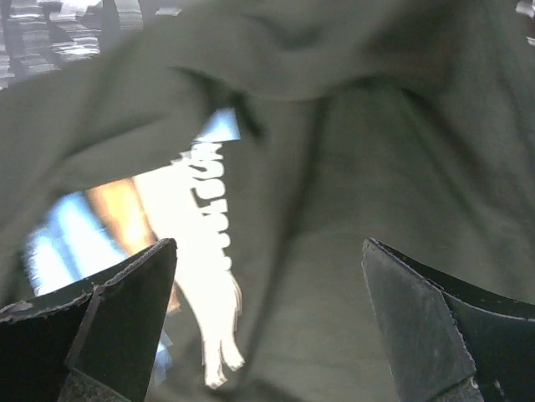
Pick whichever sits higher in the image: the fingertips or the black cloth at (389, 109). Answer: The black cloth at (389, 109).
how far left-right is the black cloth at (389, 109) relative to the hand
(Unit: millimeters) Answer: 69 millimeters right.
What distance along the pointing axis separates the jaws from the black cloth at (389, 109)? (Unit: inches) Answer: 3.0 inches.
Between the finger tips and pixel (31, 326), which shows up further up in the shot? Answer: The finger tips.
